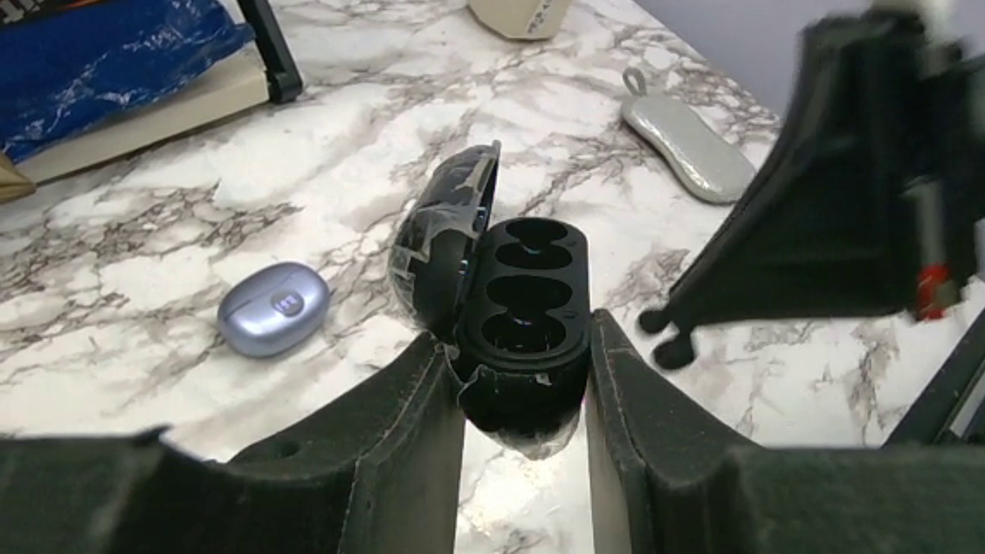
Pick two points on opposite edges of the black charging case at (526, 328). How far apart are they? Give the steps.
Actual size: about 5.3 cm
Edge pixels: (436, 169), (577, 418)
Size in pixels = sqrt((577 - 436)^2 + (418 - 169)^2) = 286 px
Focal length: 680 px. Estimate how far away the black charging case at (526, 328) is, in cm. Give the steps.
Depth = focal length * actual size / size in pixels = 680 * 5.3 / 286 = 12.6 cm
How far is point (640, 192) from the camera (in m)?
0.60
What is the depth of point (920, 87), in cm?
20.8
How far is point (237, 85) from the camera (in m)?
0.48
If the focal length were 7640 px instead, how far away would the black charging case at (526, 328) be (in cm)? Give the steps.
Depth = focal length * actual size / size in pixels = 7640 * 5.3 / 286 = 141.6 cm
